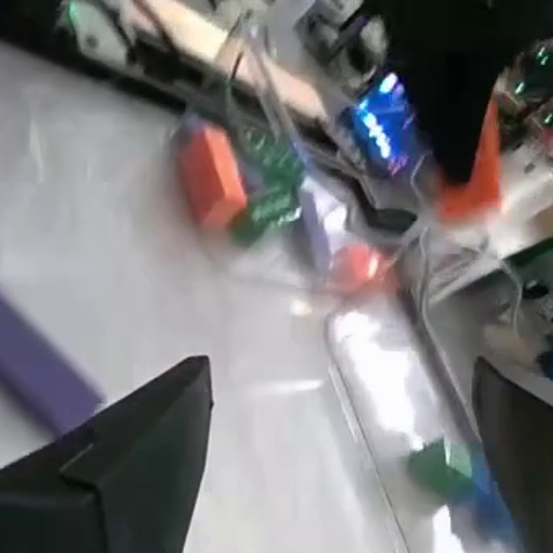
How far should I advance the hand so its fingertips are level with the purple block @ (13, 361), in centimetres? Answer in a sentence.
The along-axis distance from the fingertips to the purple block @ (13, 361) works out to 10.0 cm.
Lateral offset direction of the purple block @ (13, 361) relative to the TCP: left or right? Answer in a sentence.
With respect to the fingers, the purple block @ (13, 361) is located on the left.
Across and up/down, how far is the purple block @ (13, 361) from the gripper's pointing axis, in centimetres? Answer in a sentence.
The alignment correction needed for the purple block @ (13, 361) in the end effector's frame is 12.5 cm to the left and 4.8 cm down.
